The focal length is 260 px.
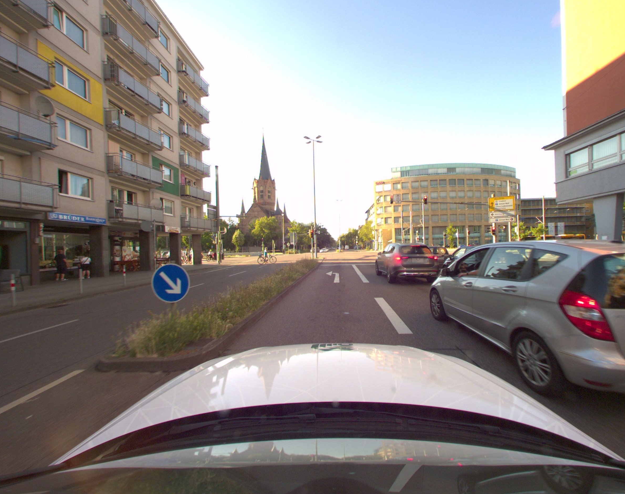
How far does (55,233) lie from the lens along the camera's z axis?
16.3 metres

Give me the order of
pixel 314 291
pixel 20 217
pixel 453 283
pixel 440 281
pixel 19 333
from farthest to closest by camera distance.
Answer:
pixel 20 217 > pixel 314 291 > pixel 19 333 > pixel 440 281 > pixel 453 283

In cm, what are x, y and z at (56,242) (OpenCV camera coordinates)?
(-1777, -30, 1917)

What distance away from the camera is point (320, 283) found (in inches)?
407

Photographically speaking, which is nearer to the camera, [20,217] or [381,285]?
[381,285]

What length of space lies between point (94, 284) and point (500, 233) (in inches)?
3678

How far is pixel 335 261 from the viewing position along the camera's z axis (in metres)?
24.5

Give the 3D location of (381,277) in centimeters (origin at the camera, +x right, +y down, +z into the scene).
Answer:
(345, 145, 1227)

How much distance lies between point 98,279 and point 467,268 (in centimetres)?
1825

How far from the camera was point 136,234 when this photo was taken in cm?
2302

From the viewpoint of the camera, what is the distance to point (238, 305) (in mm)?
5757

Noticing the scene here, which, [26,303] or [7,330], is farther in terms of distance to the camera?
[26,303]

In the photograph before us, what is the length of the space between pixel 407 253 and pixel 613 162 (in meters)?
14.4

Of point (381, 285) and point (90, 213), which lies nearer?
point (381, 285)

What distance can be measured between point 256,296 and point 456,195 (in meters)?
83.2

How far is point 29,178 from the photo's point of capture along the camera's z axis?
12815 mm

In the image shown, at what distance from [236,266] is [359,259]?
40.2 feet

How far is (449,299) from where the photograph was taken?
4.43 m

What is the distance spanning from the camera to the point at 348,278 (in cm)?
1187

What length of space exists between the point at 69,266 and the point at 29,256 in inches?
100

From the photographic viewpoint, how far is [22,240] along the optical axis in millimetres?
12797

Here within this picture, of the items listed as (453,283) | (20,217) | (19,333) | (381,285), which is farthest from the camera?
(20,217)

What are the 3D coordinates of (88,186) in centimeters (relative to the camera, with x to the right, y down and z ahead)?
(-1280, -345, 1565)
